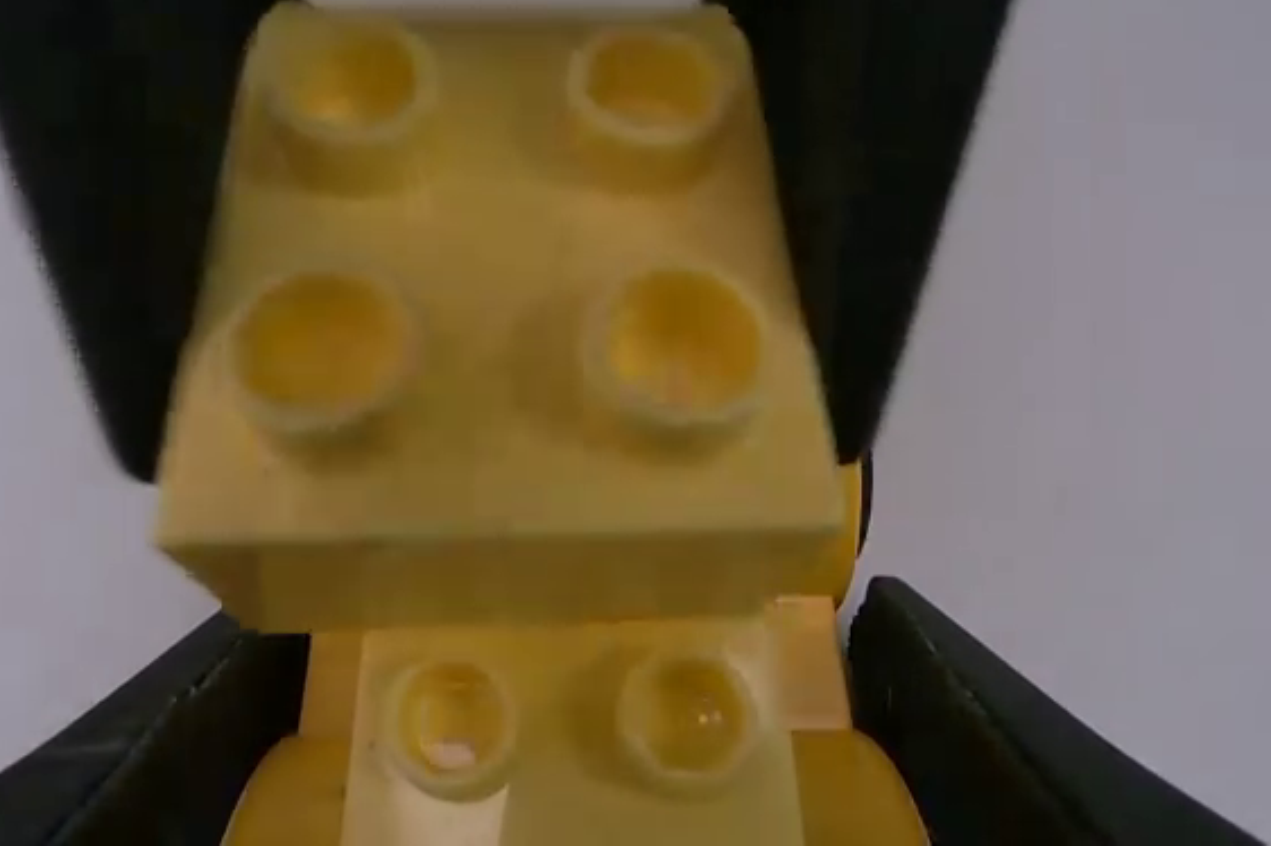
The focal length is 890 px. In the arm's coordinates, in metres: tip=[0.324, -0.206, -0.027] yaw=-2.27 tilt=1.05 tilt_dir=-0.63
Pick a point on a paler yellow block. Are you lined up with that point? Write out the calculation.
Paler yellow block: pixel (498, 381)
Where the gripper would land if lowered vertically: (571, 632)
Gap right in the picture ≈ 0.002 m
Gap up in the picture ≈ 0.001 m
Picture right, in the arm's axes = (cos(yaw), sin(yaw)) = (cos(-2.27), sin(-2.27)) = (-0.644, -0.765)
Picture up, in the arm's axes = (-sin(yaw), cos(yaw)) = (0.765, -0.644)
Move = gap right × picture right + gap up × picture up = 0.002 × (-0.644, -0.765) + 0.001 × (0.765, -0.644) = (-0.001, -0.002) m
Goal = tip + move = (0.324, -0.206) + (-0.001, -0.002) = (0.323, -0.208) m
Distance to move = √((-0.001)² + (-0.002)²) = 0.002 m
Lined up (within 0.02 m)? 0.002 < 0.02, so yes
